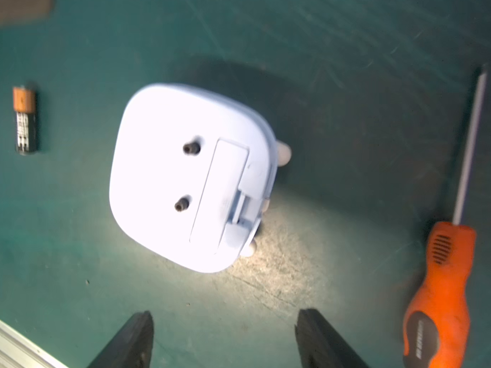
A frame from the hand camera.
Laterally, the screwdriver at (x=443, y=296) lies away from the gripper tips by 11.0 cm right.
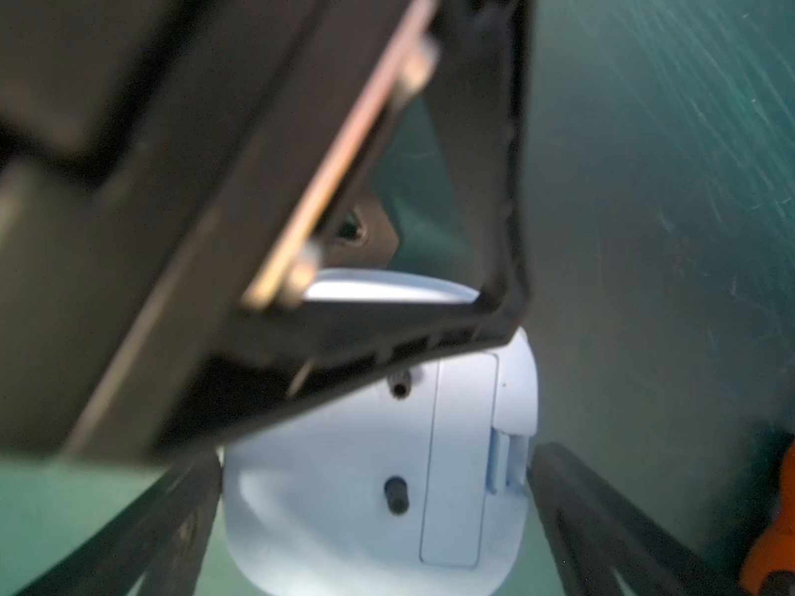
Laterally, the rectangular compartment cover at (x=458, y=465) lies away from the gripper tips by 2.0 cm right.
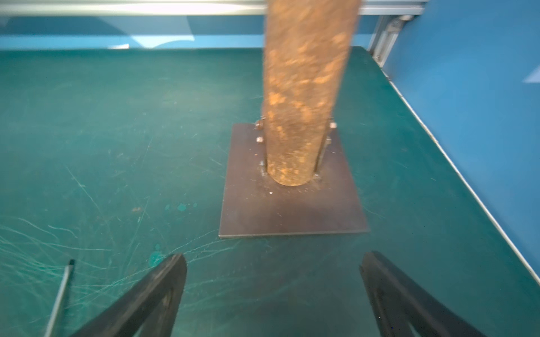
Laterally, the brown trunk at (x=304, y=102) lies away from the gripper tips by 1.6 cm right.
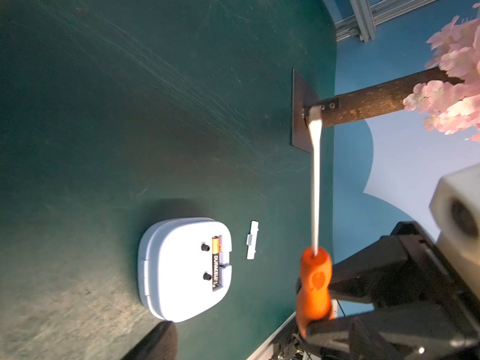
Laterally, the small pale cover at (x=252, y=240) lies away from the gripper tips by 2.0 cm left.
